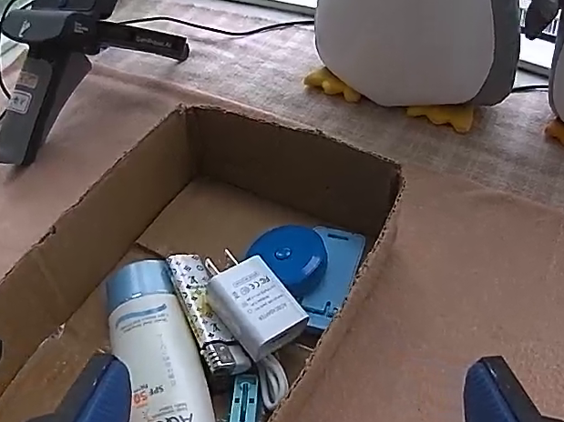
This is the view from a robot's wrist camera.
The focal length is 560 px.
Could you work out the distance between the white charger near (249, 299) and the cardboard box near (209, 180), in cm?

14.6

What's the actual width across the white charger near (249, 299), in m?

0.050

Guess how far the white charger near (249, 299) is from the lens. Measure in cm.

29.2

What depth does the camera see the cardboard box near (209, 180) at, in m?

0.413

